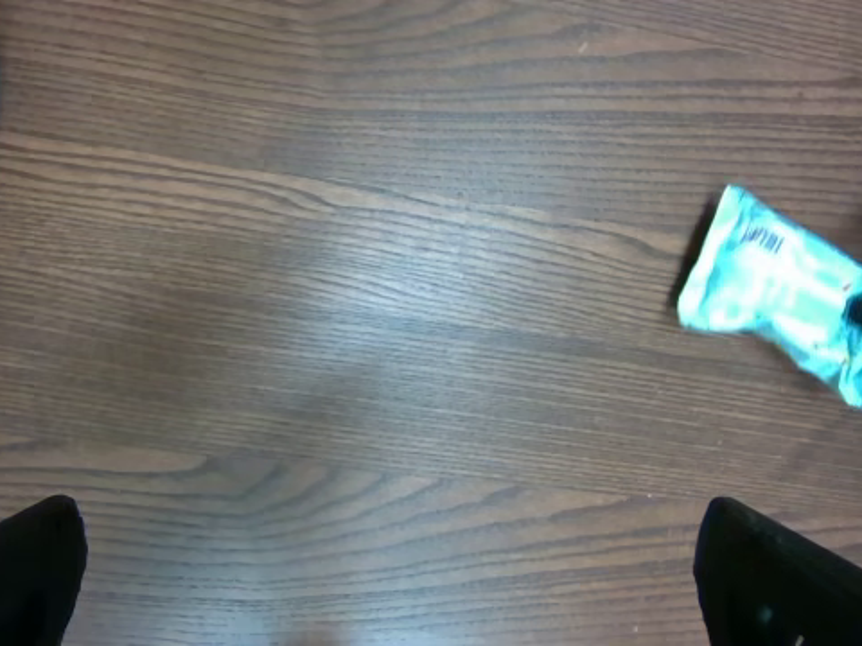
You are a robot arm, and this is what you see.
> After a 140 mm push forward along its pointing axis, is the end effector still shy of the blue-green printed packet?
Yes.
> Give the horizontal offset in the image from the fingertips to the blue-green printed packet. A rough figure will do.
233 mm right.
